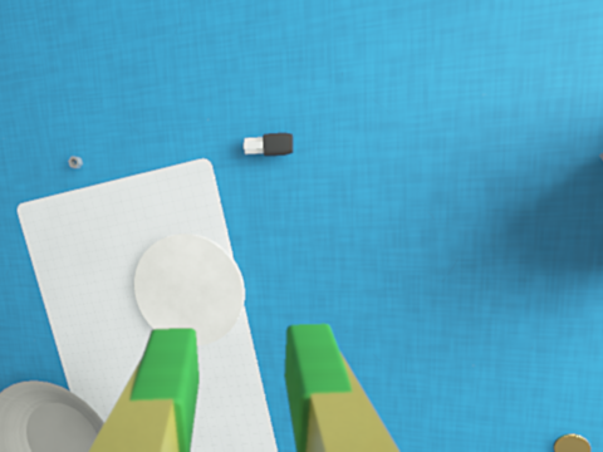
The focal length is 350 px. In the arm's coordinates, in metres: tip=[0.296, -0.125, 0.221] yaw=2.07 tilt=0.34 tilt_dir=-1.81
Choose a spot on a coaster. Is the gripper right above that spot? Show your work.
Coaster: at (190, 286)
Spot straight below the gripper: (307, 220)
Gap right in the picture ~ -0.103 m
Gap up in the picture ~ -0.061 m
Picture right, in the arm's axes = (cos(yaw), sin(yaw)) = (cos(2.07), sin(2.07)) = (-0.479, 0.878)
Picture up, in the arm's axes = (-sin(yaw), cos(yaw)) = (-0.878, -0.479)
Move = gap right * picture right + gap up * picture up = -0.103 * (-0.479, 0.878) + (-0.061) * (-0.878, -0.479) = (0.103, -0.061) m
Target = tip + move = (0.296, -0.125) + (0.103, -0.061) = (0.399, -0.186) m
Length of the move = sqrt(0.103**2 + (-0.061)**2) = 0.120 m
Lined up (within 0.02 m)? 0.120 >= 0.02, so no
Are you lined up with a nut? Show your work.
Nut: at (73, 162)
Spot straight below the gripper: (307, 220)
Gap right in the picture ~ -0.213 m
Gap up in the picture ~ 0.050 m
Picture right, in the arm's axes = (cos(yaw), sin(yaw)) = (cos(2.07), sin(2.07)) = (-0.479, 0.878)
Picture up, in the arm's axes = (-sin(yaw), cos(yaw)) = (-0.878, -0.479)
Move = gap right * picture right + gap up * picture up = -0.213 * (-0.479, 0.878) + 0.050 * (-0.878, -0.479) = (0.058, -0.211) m
Target = tip + move = (0.296, -0.125) + (0.058, -0.211) = (0.354, -0.336) m
Length of the move = sqrt(0.058**2 + (-0.211)**2) = 0.219 m
Lined up (within 0.02 m)? 0.219 >= 0.02, so no
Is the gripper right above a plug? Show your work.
Plug: at (270, 145)
Spot straight below the gripper: (307, 220)
Gap right in the picture ~ -0.028 m
Gap up in the picture ~ 0.061 m
Picture right, in the arm's axes = (cos(yaw), sin(yaw)) = (cos(2.07), sin(2.07)) = (-0.479, 0.878)
Picture up, in the arm's axes = (-sin(yaw), cos(yaw)) = (-0.878, -0.479)
Move = gap right * picture right + gap up * picture up = -0.028 * (-0.479, 0.878) + 0.061 * (-0.878, -0.479) = (-0.040, -0.054) m
Target = tip + move = (0.296, -0.125) + (-0.040, -0.054) = (0.256, -0.179) m
Length of the move = sqrt((-0.040)**2 + (-0.054)**2) = 0.067 m
Lined up (within 0.02 m)? 0.067 >= 0.02, so no
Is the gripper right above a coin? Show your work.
Coin: at (572, 443)
Spot straight below the gripper: (307, 220)
Gap right in the picture ~ 0.204 m
Gap up in the picture ~ -0.169 m
Picture right, in the arm's axes = (cos(yaw), sin(yaw)) = (cos(2.07), sin(2.07)) = (-0.479, 0.878)
Picture up, in the arm's axes = (-sin(yaw), cos(yaw)) = (-0.878, -0.479)
Move = gap right * picture right + gap up * picture up = 0.204 * (-0.479, 0.878) + (-0.169) * (-0.878, -0.479) = (0.051, 0.260) m
Target = tip + move = (0.296, -0.125) + (0.051, 0.260) = (0.347, 0.135) m
Length of the move = sqrt(0.051**2 + 0.260**2) = 0.265 m
Lined up (within 0.02 m)? 0.265 >= 0.02, so no
